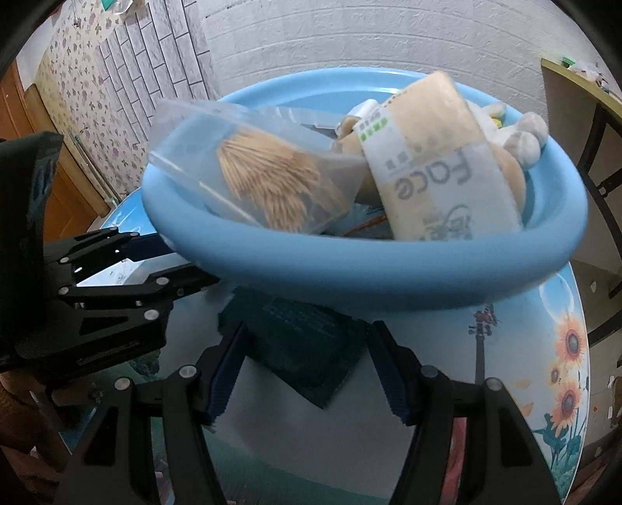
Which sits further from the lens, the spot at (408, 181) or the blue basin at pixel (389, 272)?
the spot at (408, 181)

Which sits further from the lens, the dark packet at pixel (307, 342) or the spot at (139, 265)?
the spot at (139, 265)

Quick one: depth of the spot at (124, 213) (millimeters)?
around 266 mm

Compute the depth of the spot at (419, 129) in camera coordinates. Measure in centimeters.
around 6.5 cm

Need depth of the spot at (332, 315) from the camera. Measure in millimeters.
around 129 mm

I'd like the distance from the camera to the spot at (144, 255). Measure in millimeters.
around 150 mm

